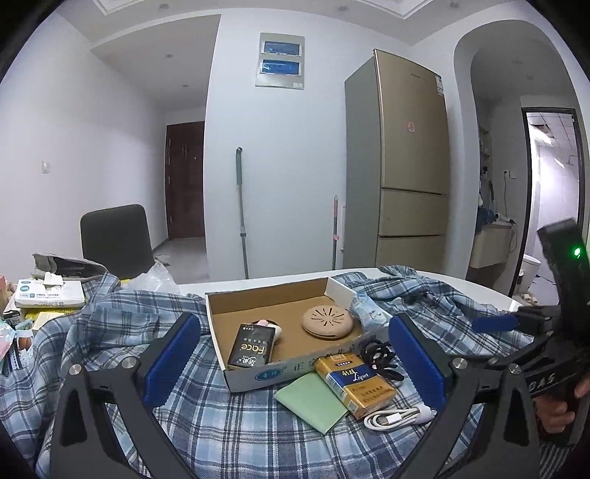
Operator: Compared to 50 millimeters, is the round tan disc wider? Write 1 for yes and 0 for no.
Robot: 1
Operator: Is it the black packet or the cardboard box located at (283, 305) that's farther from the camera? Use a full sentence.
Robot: Comparing the black packet with the cardboard box located at (283, 305), the object at greater depth is the cardboard box.
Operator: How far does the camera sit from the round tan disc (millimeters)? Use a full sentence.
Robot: From the lens, the round tan disc is about 341 millimeters away.
